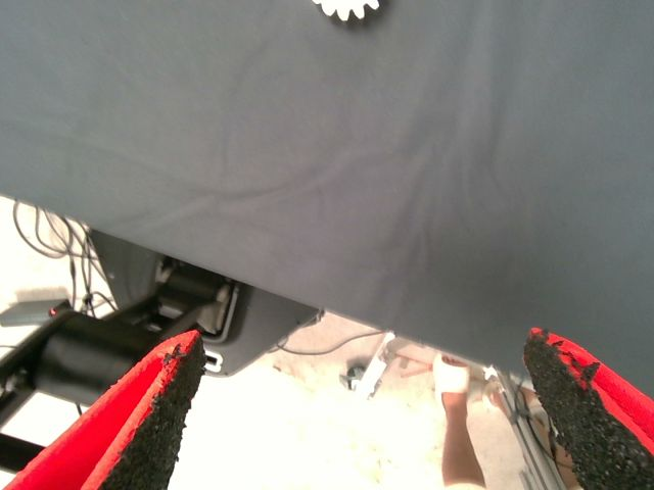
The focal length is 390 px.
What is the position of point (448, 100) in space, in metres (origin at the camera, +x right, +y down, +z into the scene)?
(0.084, -0.102, 0.285)

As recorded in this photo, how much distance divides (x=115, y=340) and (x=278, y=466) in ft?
3.933

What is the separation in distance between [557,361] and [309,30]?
26.5 cm

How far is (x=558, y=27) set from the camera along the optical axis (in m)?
0.265

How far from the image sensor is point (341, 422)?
4.741 ft

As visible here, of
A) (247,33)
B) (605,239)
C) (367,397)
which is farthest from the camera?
(367,397)

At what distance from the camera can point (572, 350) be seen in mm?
84

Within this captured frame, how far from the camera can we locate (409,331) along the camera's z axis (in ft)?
1.130

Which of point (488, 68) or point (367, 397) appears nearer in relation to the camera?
point (488, 68)

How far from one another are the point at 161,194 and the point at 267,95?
117mm

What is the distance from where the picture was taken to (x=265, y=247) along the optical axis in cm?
32.7

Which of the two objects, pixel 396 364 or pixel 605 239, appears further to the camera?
pixel 396 364

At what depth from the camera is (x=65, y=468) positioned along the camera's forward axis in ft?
0.197

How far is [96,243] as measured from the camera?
0.967m

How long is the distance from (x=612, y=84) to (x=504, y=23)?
0.090 meters

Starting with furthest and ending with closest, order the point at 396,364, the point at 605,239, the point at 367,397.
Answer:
the point at 396,364
the point at 367,397
the point at 605,239

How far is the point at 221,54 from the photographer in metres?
0.281

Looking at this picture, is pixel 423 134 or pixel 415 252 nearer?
pixel 423 134

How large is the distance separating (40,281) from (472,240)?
150.4cm

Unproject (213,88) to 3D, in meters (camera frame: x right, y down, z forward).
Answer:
(-0.089, -0.112, 0.289)

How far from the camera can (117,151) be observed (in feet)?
1.007

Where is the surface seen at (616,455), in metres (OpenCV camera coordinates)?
(0.049, 0.037, 0.067)

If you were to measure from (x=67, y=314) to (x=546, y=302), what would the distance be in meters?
0.631
